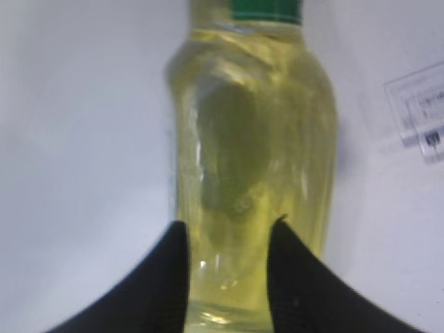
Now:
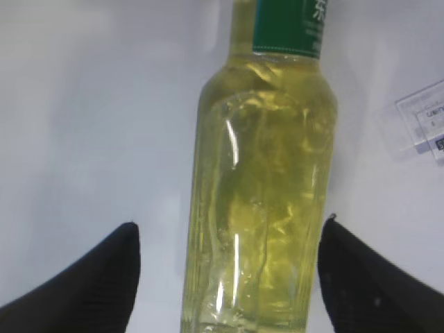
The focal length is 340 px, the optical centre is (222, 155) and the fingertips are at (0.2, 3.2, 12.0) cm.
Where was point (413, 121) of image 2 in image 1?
[402, 109]
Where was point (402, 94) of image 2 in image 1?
[393, 76]
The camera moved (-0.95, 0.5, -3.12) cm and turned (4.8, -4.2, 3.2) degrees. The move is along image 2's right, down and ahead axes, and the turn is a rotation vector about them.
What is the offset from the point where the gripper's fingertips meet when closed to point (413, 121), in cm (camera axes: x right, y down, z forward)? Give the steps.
Same point in image 1: (402, 109)
Lens distortion: small
Without the rotation = (402, 109) rotated by (-4.8, 4.2, -3.2) degrees = (431, 125)
Shift in x = 431 - 413 = 18 px
Pixels from centre = 431 - 222 = 209 px
Depth = (focal length * move right - pixels from centre * move ahead) / shift = (340 * (-0.95) - 209 * (-3.12)) / 18 = (-323 - (-652.08)) / 18 = 329.08 / 18 = 18.3 cm
Right of the camera ≈ 10.1 cm
Down from the camera ≈ -1.8 cm
Offset = (right, down, depth) - fingertips = (10.1, -1.8, 18.3) - (0.2, 3.2, 12.0) = (9.9, -5.0, 6.3) cm
Between the fingers? no
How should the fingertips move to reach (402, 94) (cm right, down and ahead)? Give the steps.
Same point in image 1: (393, 76)
Lens distortion: small
Without the rotation = (393, 76) rotated by (-4.8, 4.2, -3.2) degrees = (418, 93)
Shift in x = 418 - 402 = 16 px
Pixels from centre = 418 - 222 = 196 px
Depth = (focal length * move right - pixels from centre * move ahead) / shift = (340 * (-0.95) - 196 * (-3.12)) / 16 = (-323 - (-611.52)) / 16 = 288.52 / 16 = 18.0 cm
Right of the camera = (x - centre x) * depth / focal length = (402 - 222) * 18.0 / 340 = 9.5 cm
Down from the camera = (y - centre y) * depth / focal length = (94 - 155) * 18.0 / 340 = -3.2 cm
Offset = (right, down, depth) - fingertips = (9.5, -3.2, 18.0) - (0.2, 3.2, 12.0) = (9.3, -6.4, 6.0) cm
Between the fingers? no
